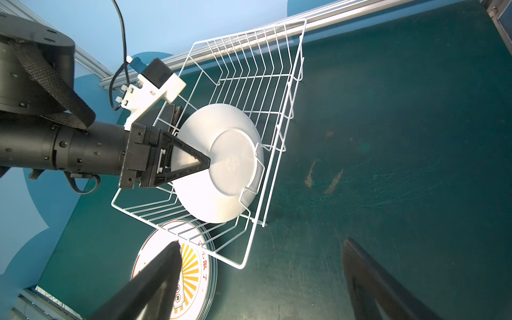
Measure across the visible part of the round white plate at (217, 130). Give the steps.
Actual size ≈ 18.0 cm
Edge pixels: (213, 222), (224, 104)
Apparent size = √((224 - 213)² + (222 - 104)²) = 119 px
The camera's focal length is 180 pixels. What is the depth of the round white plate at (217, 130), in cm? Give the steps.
Depth = focal length × actual size / apparent size = 180 × 18.0 / 119 = 27.2 cm
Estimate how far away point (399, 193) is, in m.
0.29
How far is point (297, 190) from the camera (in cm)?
35.7
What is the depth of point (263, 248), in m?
0.34
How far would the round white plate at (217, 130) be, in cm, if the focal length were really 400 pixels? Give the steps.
Depth = focal length × actual size / apparent size = 400 × 18.0 / 119 = 60.5 cm
